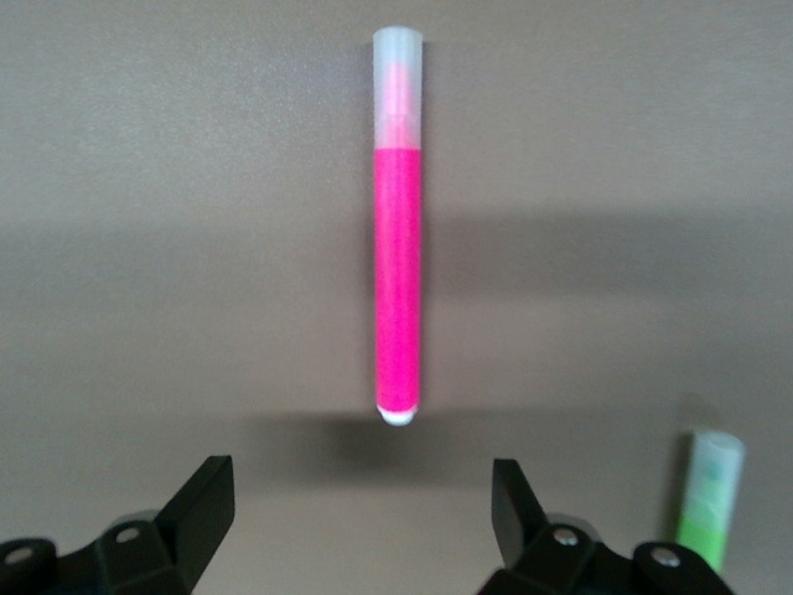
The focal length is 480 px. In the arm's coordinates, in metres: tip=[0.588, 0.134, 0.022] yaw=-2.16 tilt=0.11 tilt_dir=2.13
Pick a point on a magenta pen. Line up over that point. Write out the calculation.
Magenta pen: at (398, 44)
Spot straight below the gripper: (374, 437)
Error right in the image ≈ 0.011 m
Error up in the image ≈ 0.140 m
Image right, in the arm's axes = (cos(yaw), sin(yaw)) = (cos(-2.16), sin(-2.16)) = (-0.556, -0.831)
Image up, in the arm's axes = (-sin(yaw), cos(yaw)) = (0.831, -0.556)
Move = error right * image right + error up * image up = 0.011 * (-0.556, -0.831) + 0.140 * (0.831, -0.556) = (0.110, -0.087) m
New position = tip + move = (0.588, 0.134) + (0.110, -0.087) = (0.698, 0.047) m
Length of the move = sqrt(0.110^2 + (-0.087)^2) = 0.140 m
Lined up before moving (within 0.02 m)? 0.140 >= 0.02, so no
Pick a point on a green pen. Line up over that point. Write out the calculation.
Green pen: at (716, 458)
Spot straight below the gripper: (374, 437)
Error right in the image ≈ 0.131 m
Error up in the image ≈ -0.005 m
Image right, in the arm's axes = (cos(yaw), sin(yaw)) = (cos(-2.16), sin(-2.16)) = (-0.556, -0.831)
Image up, in the arm's axes = (-sin(yaw), cos(yaw)) = (0.831, -0.556)
Move = error right * image right + error up * image up = 0.131 * (-0.556, -0.831) + (-0.005) * (0.831, -0.556) = (-0.077, -0.106) m
New position = tip + move = (0.588, 0.134) + (-0.077, -0.106) = (0.511, 0.028) m
Length of the move = sqrt((-0.077)^2 + (-0.106)^2) = 0.131 m
Lined up before moving (within 0.02 m)? 0.131 >= 0.02, so no
